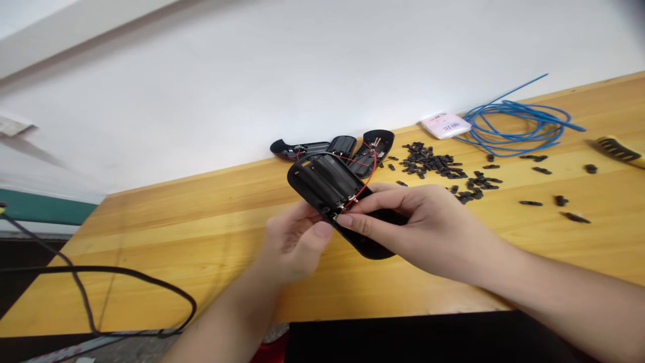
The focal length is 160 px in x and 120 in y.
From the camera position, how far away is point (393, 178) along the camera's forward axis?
298mm

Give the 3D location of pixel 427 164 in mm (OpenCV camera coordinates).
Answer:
(193, -43, 295)

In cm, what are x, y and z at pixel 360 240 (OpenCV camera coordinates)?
(3.5, 7.0, 14.6)

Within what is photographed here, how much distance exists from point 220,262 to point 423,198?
0.346 metres

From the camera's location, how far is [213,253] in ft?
0.971

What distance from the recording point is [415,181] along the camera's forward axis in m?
0.284

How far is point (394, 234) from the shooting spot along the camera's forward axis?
0.394ft

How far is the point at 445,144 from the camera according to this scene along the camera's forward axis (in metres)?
0.312

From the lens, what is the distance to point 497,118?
334 millimetres

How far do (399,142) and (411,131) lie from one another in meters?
0.052

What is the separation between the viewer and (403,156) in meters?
0.322

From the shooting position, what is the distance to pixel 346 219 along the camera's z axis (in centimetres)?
14.9

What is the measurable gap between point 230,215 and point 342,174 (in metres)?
0.308

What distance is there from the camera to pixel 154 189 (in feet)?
1.400

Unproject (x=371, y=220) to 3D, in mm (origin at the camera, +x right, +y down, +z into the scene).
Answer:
(42, 43, 137)
